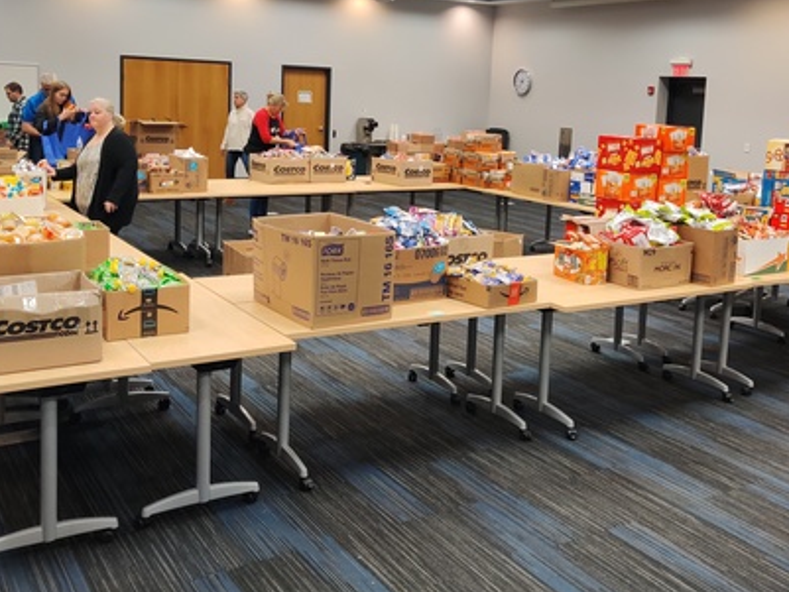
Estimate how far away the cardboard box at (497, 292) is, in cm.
459.2
